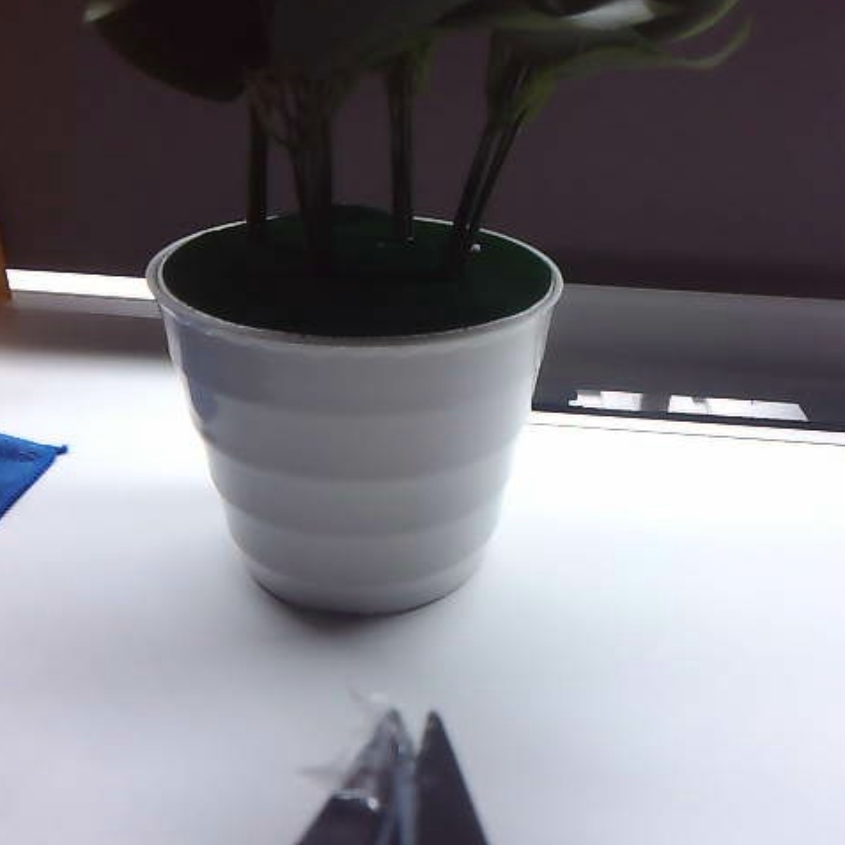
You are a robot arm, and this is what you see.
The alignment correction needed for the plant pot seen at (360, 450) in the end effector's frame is 4 cm to the left and 7 cm down.
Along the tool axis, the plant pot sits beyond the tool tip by 18 cm.
